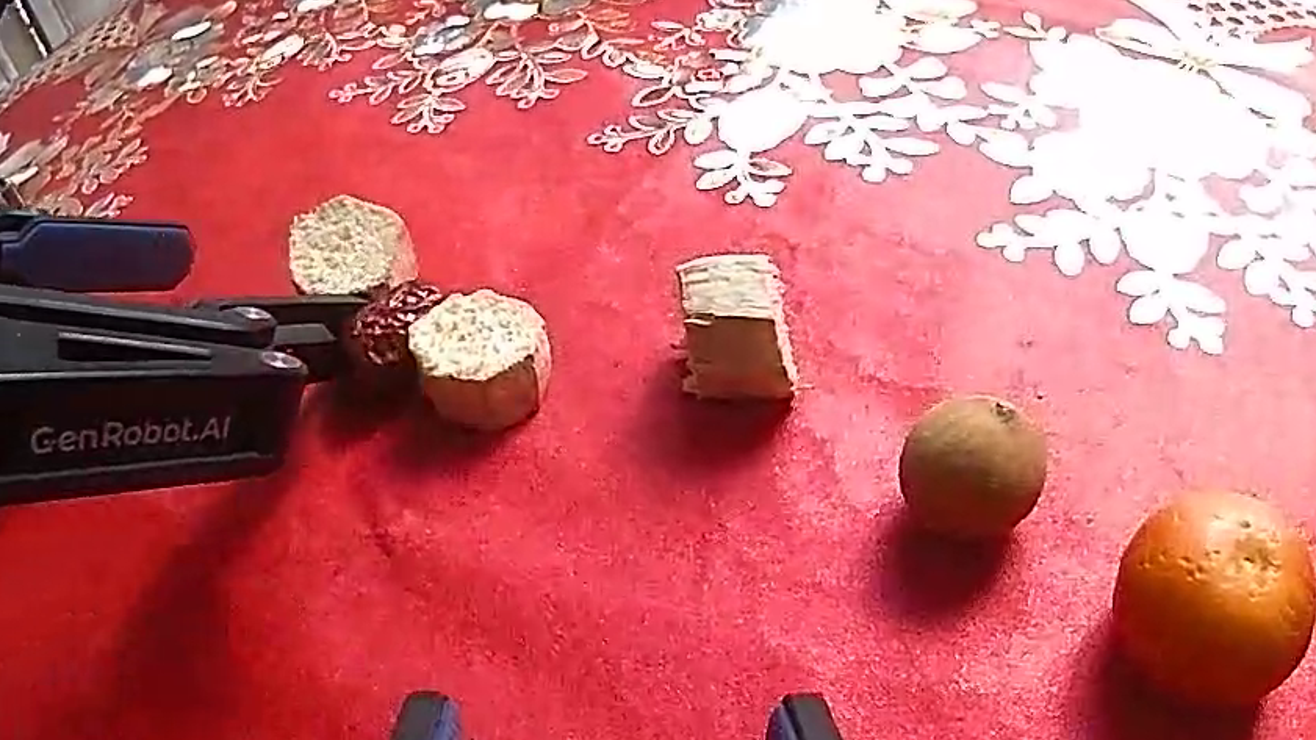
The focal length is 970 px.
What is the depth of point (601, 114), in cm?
25.8
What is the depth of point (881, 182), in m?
0.22
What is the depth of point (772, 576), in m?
0.16
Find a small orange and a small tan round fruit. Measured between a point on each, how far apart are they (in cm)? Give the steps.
Small orange: at (1211, 599), depth ≈ 11.7 cm
Small tan round fruit: at (977, 465), depth ≈ 14.6 cm
Gap across the image ≈ 3.3 cm
Depth gap = 14.6 − 11.7 = 2.9 cm
Straight-line distance = √(gap across the image² + depth gap²) = √(3.3² + 2.9²) = 4.4 cm
